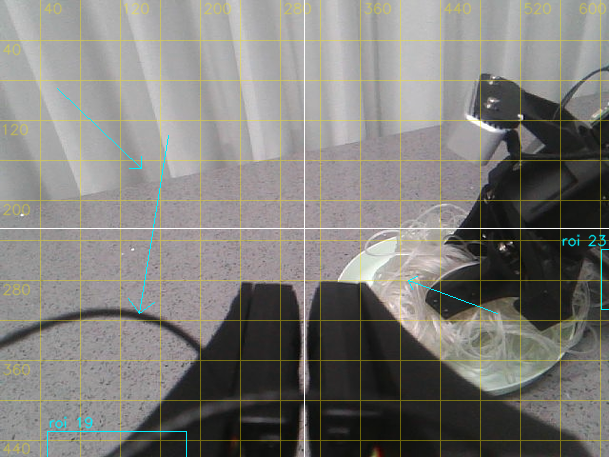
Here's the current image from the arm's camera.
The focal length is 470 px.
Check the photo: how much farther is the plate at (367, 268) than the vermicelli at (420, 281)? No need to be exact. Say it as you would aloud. Eleven centimetres.
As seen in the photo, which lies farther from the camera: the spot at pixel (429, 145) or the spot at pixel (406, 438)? The spot at pixel (429, 145).
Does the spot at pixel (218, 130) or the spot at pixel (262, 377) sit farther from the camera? The spot at pixel (218, 130).
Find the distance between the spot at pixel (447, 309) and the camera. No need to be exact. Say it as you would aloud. Thirty-one centimetres.
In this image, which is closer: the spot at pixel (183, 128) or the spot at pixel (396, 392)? The spot at pixel (396, 392).
